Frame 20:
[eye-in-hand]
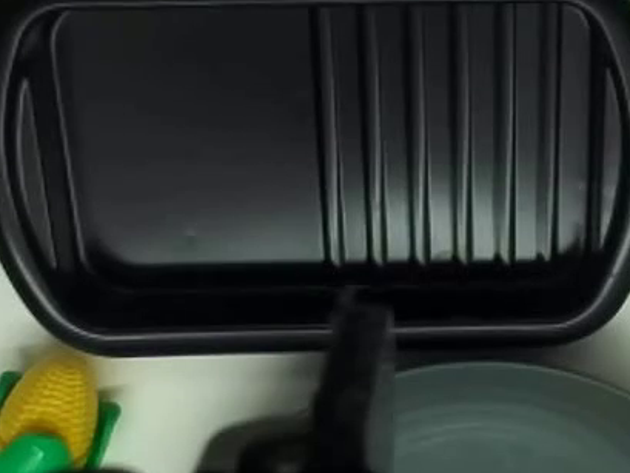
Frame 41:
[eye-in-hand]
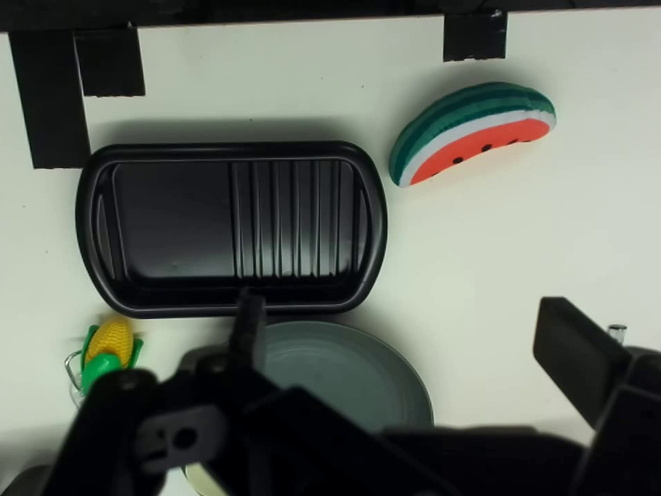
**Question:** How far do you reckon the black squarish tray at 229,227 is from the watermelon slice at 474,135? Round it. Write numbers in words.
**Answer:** Twenty-two centimetres.

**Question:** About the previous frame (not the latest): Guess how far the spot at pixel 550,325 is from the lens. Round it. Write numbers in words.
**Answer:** Forty-four centimetres.

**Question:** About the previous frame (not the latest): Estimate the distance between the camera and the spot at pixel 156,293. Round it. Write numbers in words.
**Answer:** Forty-eight centimetres.

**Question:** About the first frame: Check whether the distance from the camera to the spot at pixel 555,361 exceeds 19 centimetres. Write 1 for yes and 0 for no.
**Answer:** 1

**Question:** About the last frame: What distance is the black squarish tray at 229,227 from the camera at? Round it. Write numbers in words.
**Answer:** Forty-four centimetres.

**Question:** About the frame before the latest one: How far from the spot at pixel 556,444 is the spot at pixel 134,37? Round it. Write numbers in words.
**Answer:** Twenty-five centimetres.

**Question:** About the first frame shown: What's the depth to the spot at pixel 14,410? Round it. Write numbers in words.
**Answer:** Forty-seven centimetres.

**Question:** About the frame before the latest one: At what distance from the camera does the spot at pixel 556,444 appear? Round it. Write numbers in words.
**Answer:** Forty-nine centimetres.

